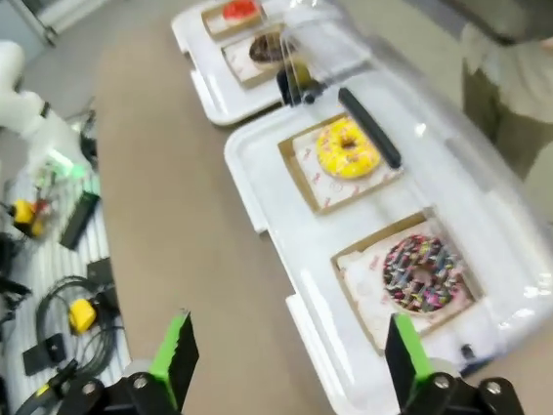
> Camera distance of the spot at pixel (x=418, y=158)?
10.9 in.
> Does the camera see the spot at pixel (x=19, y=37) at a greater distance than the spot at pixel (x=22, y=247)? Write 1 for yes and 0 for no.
1
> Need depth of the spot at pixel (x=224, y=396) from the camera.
15.7 in.
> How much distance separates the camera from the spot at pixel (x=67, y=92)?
103.3 in.
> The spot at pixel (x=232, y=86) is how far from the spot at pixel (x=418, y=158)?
17.7 in.
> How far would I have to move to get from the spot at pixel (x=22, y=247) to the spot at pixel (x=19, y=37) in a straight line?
145.0 in.
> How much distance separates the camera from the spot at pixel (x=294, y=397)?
14.9 in.
